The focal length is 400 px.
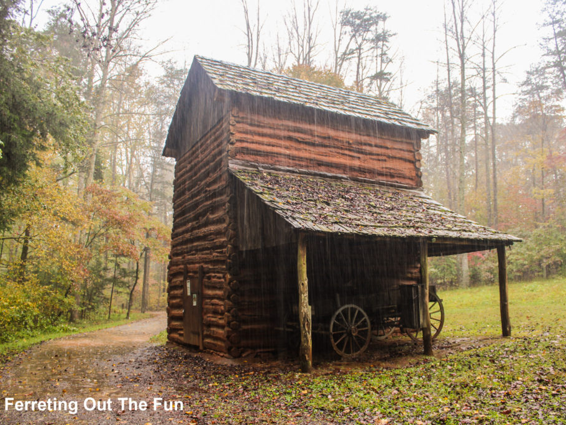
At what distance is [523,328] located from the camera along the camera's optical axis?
11.3 meters

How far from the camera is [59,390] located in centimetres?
739

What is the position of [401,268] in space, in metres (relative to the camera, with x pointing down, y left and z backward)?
(1.75, -3.71, -12.55)

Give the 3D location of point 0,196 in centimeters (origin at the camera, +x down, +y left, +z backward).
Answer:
(-50, 868, -1269)

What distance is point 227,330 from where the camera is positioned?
9408mm

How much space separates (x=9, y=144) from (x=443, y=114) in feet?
93.9

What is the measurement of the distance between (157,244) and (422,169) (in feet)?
78.3

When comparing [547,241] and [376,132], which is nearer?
[376,132]

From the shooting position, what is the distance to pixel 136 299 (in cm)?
3078

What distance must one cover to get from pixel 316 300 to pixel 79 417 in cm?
498

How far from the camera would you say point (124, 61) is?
24.8 m

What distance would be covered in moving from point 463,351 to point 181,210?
933 cm

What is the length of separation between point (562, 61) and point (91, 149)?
26.5 m

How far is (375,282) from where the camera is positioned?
11.9m

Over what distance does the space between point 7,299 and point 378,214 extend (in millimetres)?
11792

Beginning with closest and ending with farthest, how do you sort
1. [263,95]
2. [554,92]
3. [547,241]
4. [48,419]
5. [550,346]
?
1. [48,419]
2. [550,346]
3. [263,95]
4. [547,241]
5. [554,92]

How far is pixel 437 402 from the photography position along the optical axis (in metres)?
5.66

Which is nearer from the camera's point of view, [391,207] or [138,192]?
[391,207]

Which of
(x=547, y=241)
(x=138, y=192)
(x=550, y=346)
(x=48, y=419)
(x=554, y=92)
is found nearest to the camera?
(x=48, y=419)

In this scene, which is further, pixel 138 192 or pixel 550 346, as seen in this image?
pixel 138 192

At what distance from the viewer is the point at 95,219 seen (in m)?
21.1

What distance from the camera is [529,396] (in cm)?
564

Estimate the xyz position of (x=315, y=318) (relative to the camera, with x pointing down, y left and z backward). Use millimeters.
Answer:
(2440, -746, -9248)
